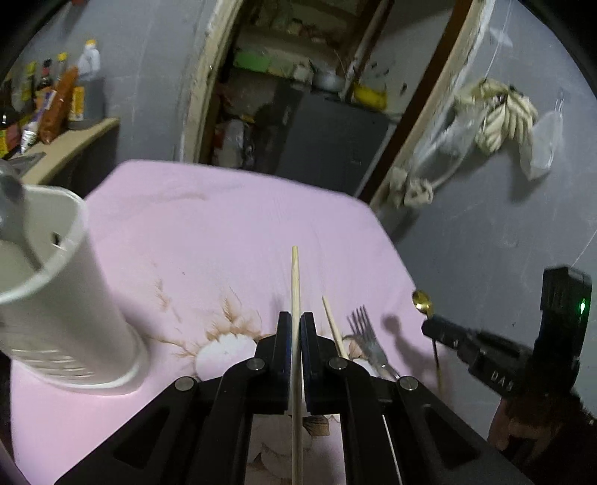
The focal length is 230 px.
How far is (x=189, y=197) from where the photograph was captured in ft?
0.835

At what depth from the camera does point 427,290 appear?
73.7 cm

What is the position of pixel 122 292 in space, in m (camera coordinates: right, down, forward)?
(-0.148, 0.028, 0.156)

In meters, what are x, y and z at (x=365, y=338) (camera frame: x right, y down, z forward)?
(0.072, 0.080, 0.217)

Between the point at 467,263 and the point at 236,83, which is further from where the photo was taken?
the point at 236,83

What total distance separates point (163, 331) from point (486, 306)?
2.492 feet

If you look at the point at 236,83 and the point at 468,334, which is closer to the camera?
the point at 468,334

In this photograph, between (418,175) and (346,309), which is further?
(418,175)

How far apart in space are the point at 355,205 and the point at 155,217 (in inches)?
13.20

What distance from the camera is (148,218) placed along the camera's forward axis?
0.693 feet

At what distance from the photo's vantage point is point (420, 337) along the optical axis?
0.797 ft

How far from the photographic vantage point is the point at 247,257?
0.769ft

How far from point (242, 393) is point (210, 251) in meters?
0.179

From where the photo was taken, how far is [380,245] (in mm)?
350

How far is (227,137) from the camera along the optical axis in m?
1.305

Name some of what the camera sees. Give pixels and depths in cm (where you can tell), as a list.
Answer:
- pink tablecloth [223, 231]: 24.5 cm
- gold spoon [423, 300]: 18.7 cm
- white utensil holder [59, 299]
- wooden chopstick [295, 283]: 14.3 cm
- fork [368, 337]: 21.8 cm

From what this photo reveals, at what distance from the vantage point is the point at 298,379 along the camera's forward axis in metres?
0.099

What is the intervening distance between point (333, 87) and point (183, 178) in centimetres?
115.7
